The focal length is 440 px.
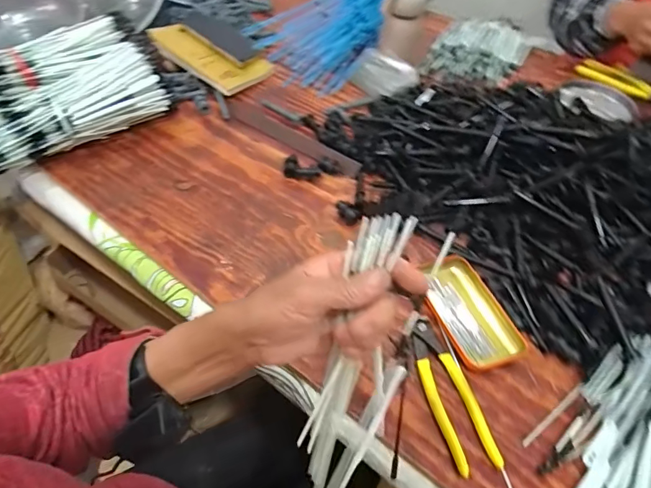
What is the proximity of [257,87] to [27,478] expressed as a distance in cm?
78.4

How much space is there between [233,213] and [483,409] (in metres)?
0.411

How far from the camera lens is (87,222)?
65.9cm

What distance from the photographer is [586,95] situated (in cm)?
95.9

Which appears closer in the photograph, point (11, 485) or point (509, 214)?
point (11, 485)

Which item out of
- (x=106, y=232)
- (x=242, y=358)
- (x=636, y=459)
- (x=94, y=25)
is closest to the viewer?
(x=242, y=358)

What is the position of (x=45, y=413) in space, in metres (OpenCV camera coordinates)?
(-0.226, 0.137, 0.339)

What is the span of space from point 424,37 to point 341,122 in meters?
0.447

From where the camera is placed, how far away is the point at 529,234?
2.118ft

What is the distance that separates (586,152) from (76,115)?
0.779 meters

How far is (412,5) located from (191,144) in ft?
1.609

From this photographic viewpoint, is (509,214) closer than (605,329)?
No

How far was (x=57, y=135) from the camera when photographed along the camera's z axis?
672 mm

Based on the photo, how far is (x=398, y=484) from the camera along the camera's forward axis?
469mm

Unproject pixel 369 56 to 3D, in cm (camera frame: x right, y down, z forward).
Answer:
(8.3, -36.3, 86.9)

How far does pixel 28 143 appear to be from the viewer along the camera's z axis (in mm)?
646

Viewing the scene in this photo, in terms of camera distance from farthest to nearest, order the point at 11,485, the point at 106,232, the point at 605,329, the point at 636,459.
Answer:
the point at 106,232, the point at 605,329, the point at 636,459, the point at 11,485

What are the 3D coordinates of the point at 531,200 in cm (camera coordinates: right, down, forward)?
(29.0, -6.1, 66.1)

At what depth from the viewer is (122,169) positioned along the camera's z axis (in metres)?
0.708

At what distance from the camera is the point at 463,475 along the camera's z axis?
0.445 m

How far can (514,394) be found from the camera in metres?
0.512

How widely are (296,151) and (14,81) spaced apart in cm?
49.0
